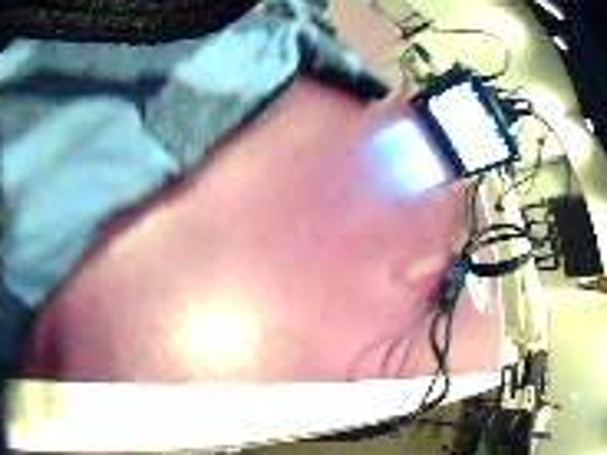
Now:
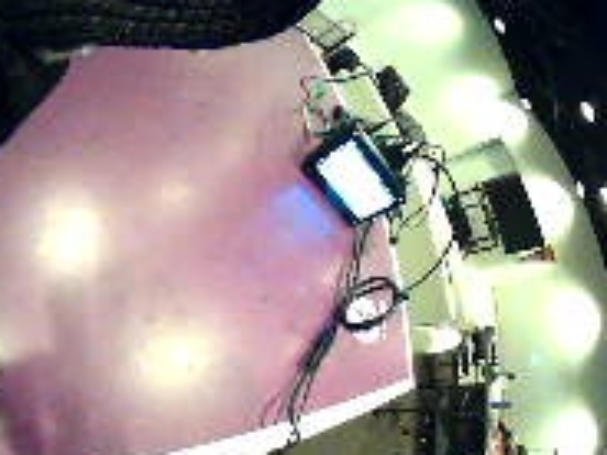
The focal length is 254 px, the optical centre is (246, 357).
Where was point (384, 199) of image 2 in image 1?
[497, 150]
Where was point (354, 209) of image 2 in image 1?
[464, 158]
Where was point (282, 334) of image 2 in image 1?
[414, 251]
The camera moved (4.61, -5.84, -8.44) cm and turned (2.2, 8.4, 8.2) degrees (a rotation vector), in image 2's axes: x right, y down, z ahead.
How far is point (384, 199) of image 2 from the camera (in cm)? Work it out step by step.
Same point in image 1: (497, 150)
Lens distortion: too large to triangulate
Depth by eye ≈ 28.7 cm
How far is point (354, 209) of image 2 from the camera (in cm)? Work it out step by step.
Same point in image 1: (464, 158)
Lens distortion: too large to triangulate
Depth by eye ≈ 32.4 cm
